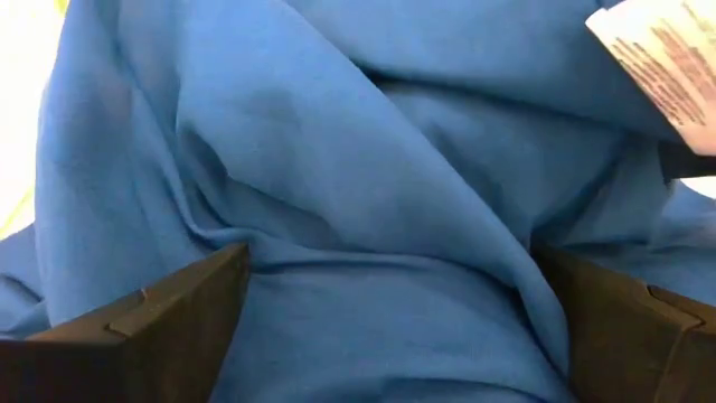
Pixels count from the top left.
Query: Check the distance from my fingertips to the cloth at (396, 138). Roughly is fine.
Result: Roughly 4 cm
